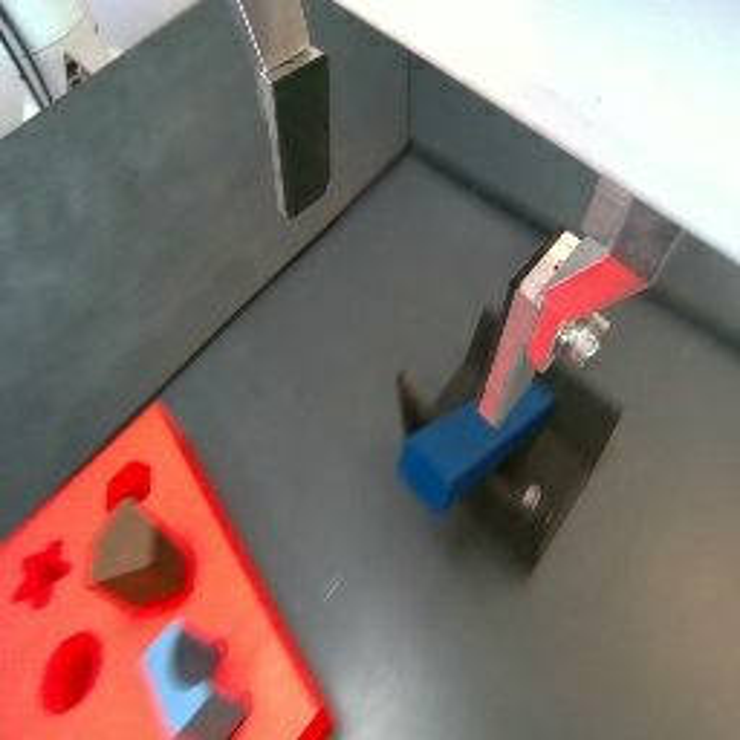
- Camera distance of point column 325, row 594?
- Roughly 33.5 centimetres.
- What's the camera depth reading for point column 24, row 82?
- Roughly 53.3 centimetres.
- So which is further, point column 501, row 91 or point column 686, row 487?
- Point column 686, row 487.
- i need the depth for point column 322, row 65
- Roughly 14.7 centimetres.
